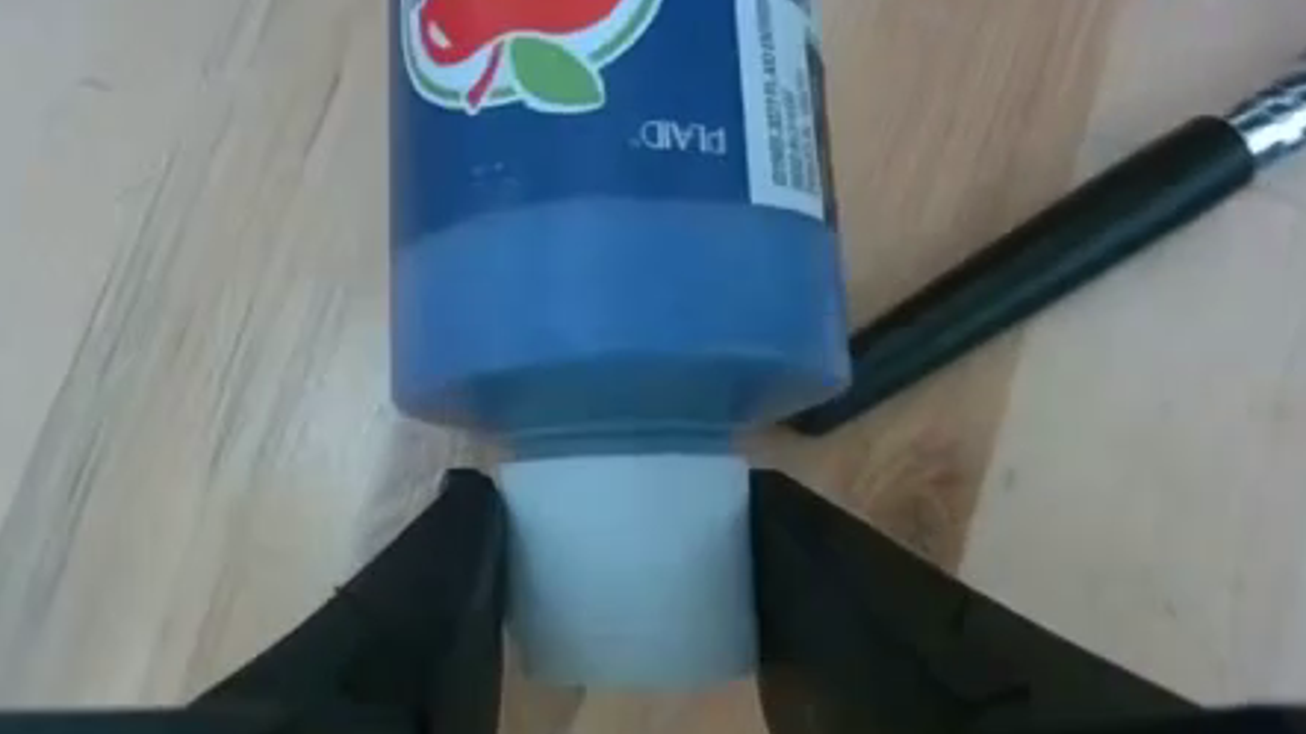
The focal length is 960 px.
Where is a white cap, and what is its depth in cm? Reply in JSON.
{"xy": [635, 579], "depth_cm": 9.1}
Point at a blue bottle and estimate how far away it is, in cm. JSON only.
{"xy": [620, 313], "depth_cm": 8.3}
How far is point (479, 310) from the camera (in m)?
0.087
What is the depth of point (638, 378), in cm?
8.7
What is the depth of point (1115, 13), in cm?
14.2
